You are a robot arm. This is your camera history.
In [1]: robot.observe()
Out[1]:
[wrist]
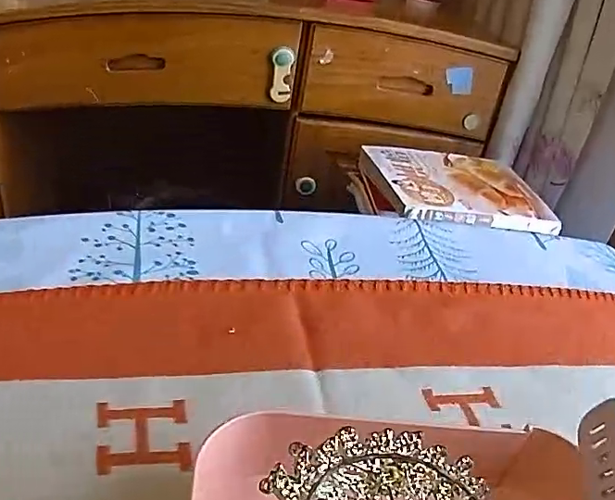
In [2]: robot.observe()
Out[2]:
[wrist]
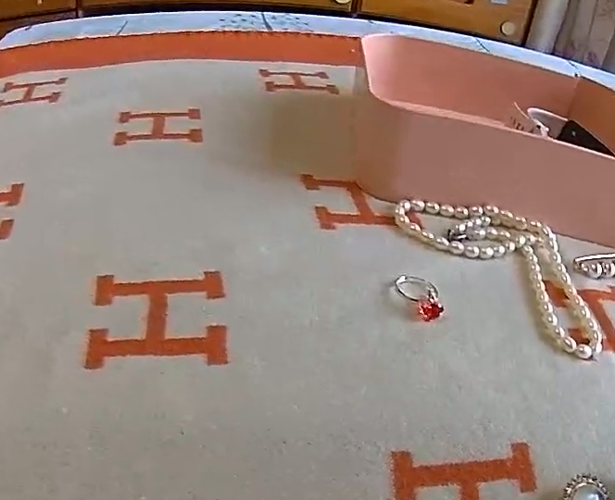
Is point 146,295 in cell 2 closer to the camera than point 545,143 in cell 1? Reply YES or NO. YES
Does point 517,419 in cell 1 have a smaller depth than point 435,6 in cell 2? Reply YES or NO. YES
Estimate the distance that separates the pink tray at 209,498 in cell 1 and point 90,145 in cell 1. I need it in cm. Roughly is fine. 103
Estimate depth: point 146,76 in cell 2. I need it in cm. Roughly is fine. 36
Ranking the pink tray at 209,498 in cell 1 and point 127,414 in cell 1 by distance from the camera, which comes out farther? point 127,414 in cell 1
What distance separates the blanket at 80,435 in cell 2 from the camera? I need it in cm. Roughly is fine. 15
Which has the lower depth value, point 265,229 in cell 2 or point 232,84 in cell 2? point 265,229 in cell 2
